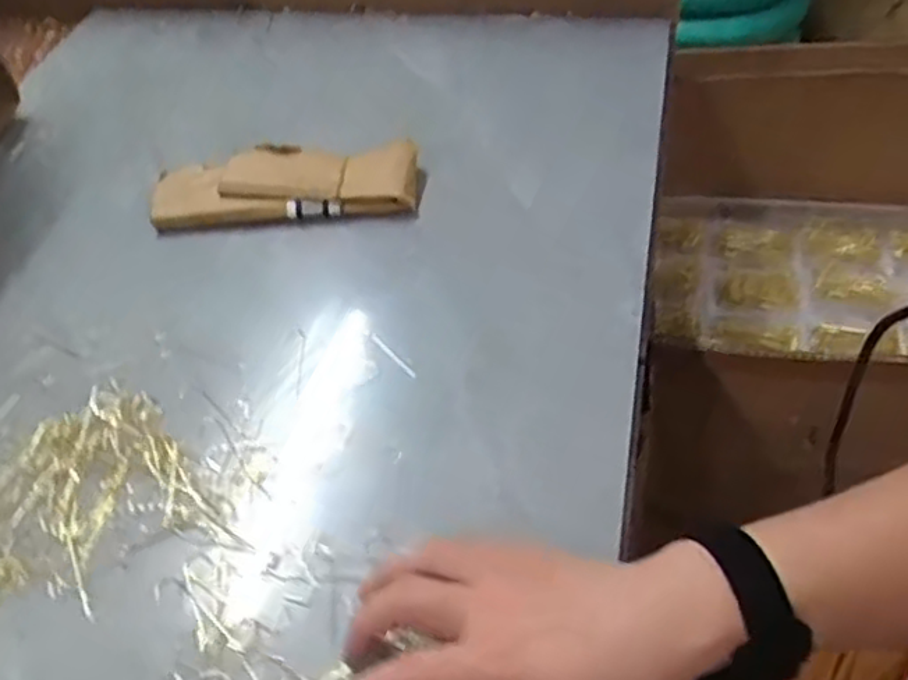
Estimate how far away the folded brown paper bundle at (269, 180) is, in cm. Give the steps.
Edges: (153, 192), (420, 173)
Physical size ≈ 20.0 cm
Apparent size = √((420 − 153)² + (192 − 173)²) = 268 px
Focal length ≈ 840 px
Distance = focal length × physical size ÷ apparent size = 840 × 20.0 ÷ 268 = 62.7 cm
